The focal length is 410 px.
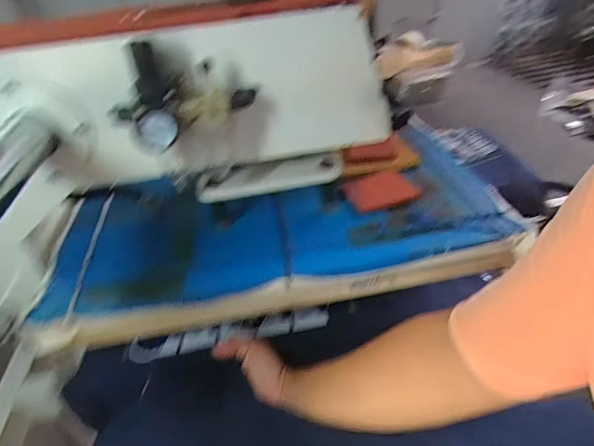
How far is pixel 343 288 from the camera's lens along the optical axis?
0.497 metres

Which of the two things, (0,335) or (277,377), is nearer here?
(277,377)

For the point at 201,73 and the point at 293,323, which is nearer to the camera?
the point at 201,73

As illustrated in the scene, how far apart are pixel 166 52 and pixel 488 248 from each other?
0.423 meters

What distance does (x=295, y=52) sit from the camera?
1.543 ft

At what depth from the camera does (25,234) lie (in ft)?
1.669

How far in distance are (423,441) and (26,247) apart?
52.1 centimetres

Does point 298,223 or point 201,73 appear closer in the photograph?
point 201,73

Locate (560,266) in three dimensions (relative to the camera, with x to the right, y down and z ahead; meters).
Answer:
(0.171, 0.028, 0.269)

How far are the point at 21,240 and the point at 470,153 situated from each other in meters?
1.691

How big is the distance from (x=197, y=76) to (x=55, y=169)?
0.689 ft

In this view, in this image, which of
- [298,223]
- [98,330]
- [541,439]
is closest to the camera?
[541,439]

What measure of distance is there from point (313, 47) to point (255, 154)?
140 mm

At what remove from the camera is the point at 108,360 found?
56.5 centimetres

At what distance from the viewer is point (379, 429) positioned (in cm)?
41.2

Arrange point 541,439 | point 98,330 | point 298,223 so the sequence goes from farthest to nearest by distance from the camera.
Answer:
point 298,223, point 98,330, point 541,439

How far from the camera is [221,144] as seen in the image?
47.8 cm

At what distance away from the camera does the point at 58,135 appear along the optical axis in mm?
463

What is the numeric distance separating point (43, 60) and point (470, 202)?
524 mm

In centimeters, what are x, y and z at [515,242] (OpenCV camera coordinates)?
(26.5, 2.4, 50.1)

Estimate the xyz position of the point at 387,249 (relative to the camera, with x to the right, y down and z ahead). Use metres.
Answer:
(0.111, 0.032, 0.506)

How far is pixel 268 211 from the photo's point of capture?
559 mm

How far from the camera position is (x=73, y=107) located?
444mm
